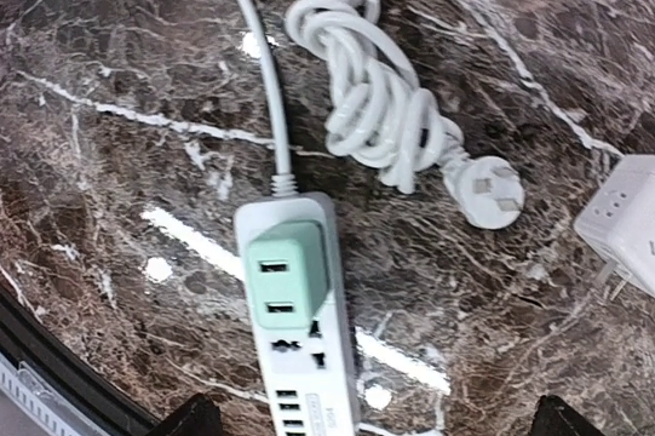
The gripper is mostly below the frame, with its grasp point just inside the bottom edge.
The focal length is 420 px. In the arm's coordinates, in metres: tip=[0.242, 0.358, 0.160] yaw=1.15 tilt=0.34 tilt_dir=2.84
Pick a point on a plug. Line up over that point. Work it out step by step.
Plug: at (649, 222)
Where the gripper would land: (389, 272)
Gap right in the image ~ 0.128 m
Gap up in the image ~ 0.037 m
Image right, in the arm's axes = (cos(yaw), sin(yaw)) = (cos(1.15), sin(1.15)) = (0.408, 0.913)
Image up, in the arm's axes = (-sin(yaw), cos(yaw)) = (-0.913, 0.408)
Move = gap right * image right + gap up * image up = 0.128 * (0.408, 0.913) + 0.037 * (-0.913, 0.408) = (0.018, 0.132) m
New position = tip + move = (0.242, 0.358) + (0.018, 0.132) = (0.260, 0.490) m
Distance to move = sqrt(0.018**2 + 0.132**2) = 0.133 m
Lined up to begin with (within 0.02 m)? 0.133 >= 0.02, so no
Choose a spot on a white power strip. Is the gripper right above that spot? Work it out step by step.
White power strip: at (308, 365)
Where the gripper would land: (389, 272)
Gap right in the image ~ -0.044 m
Gap up in the image ~ -0.046 m
Image right, in the arm's axes = (cos(yaw), sin(yaw)) = (cos(1.15), sin(1.15)) = (0.408, 0.913)
Image up, in the arm's axes = (-sin(yaw), cos(yaw)) = (-0.913, 0.408)
Move = gap right * image right + gap up * image up = -0.044 * (0.408, 0.913) + (-0.046) * (-0.913, 0.408) = (0.024, -0.059) m
New position = tip + move = (0.242, 0.358) + (0.024, -0.059) = (0.266, 0.299) m
Distance to move = sqrt(0.024**2 + (-0.059)**2) = 0.064 m
Lined up (within 0.02 m)? 0.064 >= 0.02, so no
